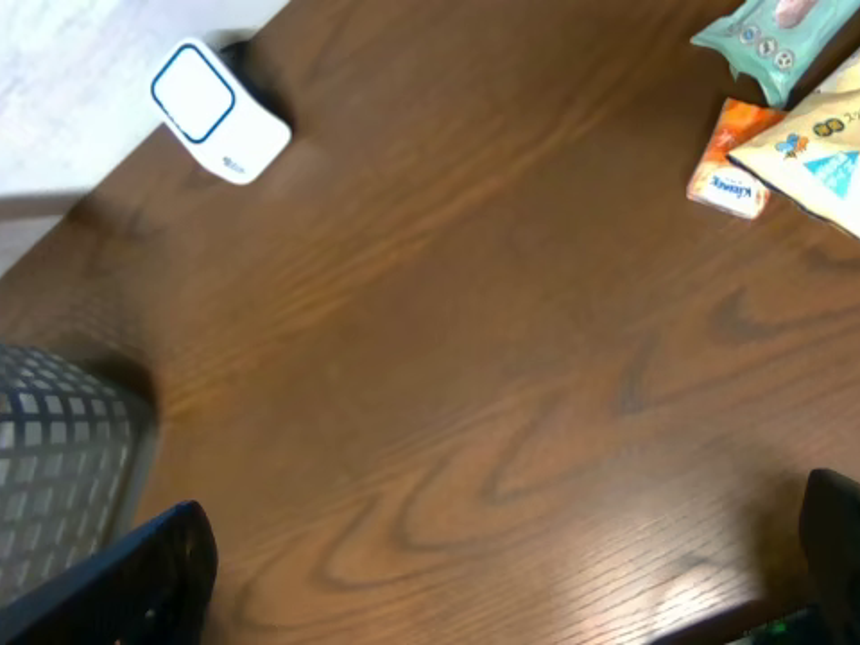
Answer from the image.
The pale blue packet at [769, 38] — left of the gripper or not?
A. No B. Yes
A
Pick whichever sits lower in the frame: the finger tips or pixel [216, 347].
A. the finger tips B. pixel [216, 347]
A
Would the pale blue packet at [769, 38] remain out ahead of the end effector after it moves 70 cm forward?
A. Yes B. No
B
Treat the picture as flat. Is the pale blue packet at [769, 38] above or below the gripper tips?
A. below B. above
B
